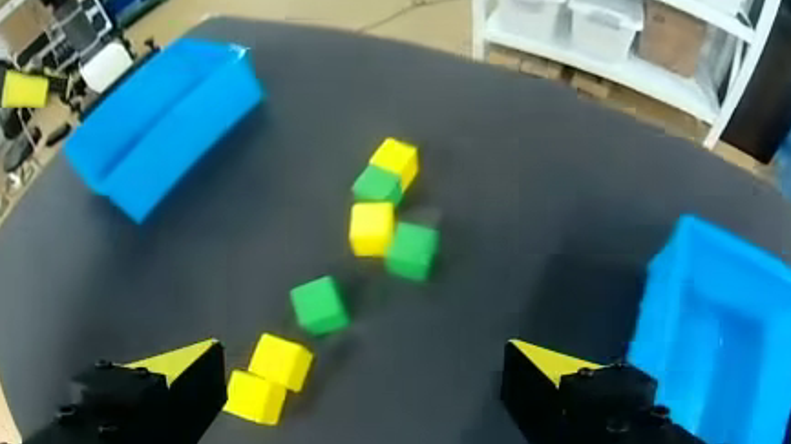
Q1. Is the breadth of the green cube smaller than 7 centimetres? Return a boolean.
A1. True

